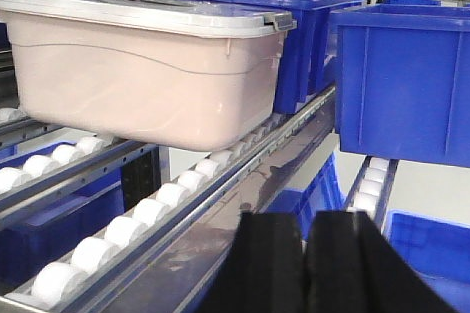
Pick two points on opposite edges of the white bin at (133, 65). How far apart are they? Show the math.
Physical span ≈ 29.2 cm
Edges: (12, 49), (276, 85)
Apparent span = sqrt((276 - 12)^2 + (85 - 49)^2) = 266 px
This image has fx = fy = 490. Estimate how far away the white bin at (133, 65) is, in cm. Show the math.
Distance = focal length * physical span / apparent span = 490 * 29.2 / 266 = 53.8 cm
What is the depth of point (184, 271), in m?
0.312
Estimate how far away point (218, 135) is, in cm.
51.4
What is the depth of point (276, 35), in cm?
57.4
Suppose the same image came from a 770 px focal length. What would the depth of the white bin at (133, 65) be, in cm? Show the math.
Distance = focal length * physical span / apparent span = 770 * 29.2 / 266 = 84.5 cm
